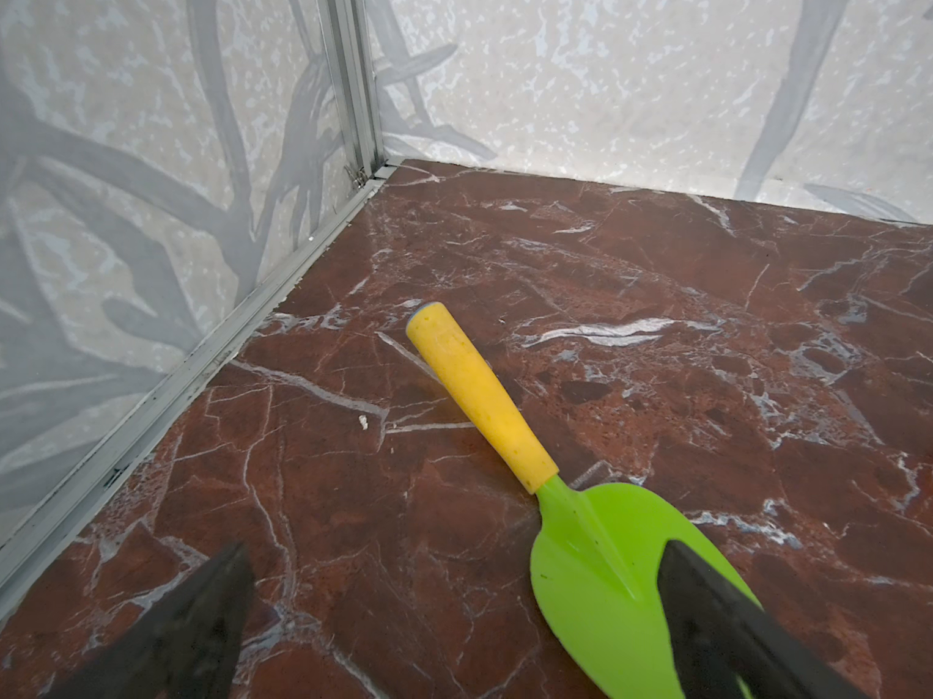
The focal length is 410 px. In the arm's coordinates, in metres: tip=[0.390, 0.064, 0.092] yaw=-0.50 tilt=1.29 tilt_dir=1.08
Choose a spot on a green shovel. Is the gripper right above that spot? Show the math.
Green shovel: at (609, 526)
Where the gripper would land: (458, 658)
Offset right in the image ≈ 0.066 m
Offset up in the image ≈ 0.040 m
Image right, in the arm's axes = (cos(yaw), sin(yaw)) = (cos(-0.50), sin(-0.50)) = (0.878, -0.479)
Image up, in the arm's axes = (-sin(yaw), cos(yaw)) = (0.479, 0.878)
Move = offset right × image right + offset up × image up = 0.066 × (0.878, -0.479) + 0.040 × (0.479, 0.878) = (0.077, 0.004) m
Target = tip + move = (0.390, 0.064) + (0.077, 0.004) = (0.467, 0.068) m
Length of the move = √(0.077² + 0.004²) = 0.077 m
Lined up (within 0.02 m)? 0.077 ≥ 0.02, so no
